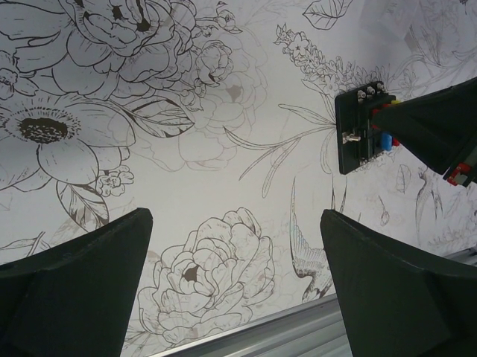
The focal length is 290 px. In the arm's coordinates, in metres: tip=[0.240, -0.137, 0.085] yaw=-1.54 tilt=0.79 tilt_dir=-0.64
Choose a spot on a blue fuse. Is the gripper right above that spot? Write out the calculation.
Blue fuse: at (386, 139)
Where the gripper would land: (172, 177)
Error right in the picture ≈ 0.220 m
Error up in the picture ≈ 0.013 m
Picture right, in the arm's axes = (cos(yaw), sin(yaw)) = (cos(-1.54), sin(-1.54)) = (0.031, -1.000)
Picture up, in the arm's axes = (-sin(yaw), cos(yaw)) = (1.000, 0.031)
Move = error right * picture right + error up * picture up = 0.220 * (0.031, -1.000) + 0.013 * (1.000, 0.031) = (0.020, -0.220) m
New position = tip + move = (0.240, -0.137) + (0.020, -0.220) = (0.260, -0.357) m
Length of the move = sqrt(0.020^2 + (-0.220)^2) = 0.221 m
Lined up (within 0.02 m)? 0.221 >= 0.02, so no
